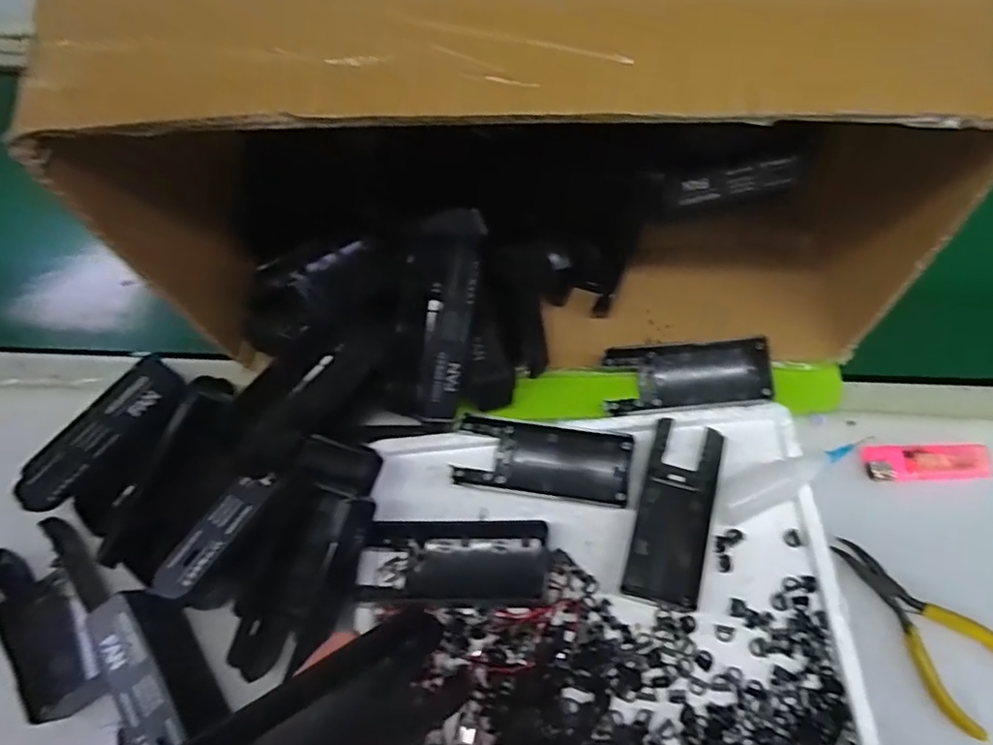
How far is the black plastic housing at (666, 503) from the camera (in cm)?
35.2
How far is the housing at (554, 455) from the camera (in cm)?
36.0
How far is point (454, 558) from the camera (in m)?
0.336
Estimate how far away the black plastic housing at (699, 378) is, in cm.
38.7
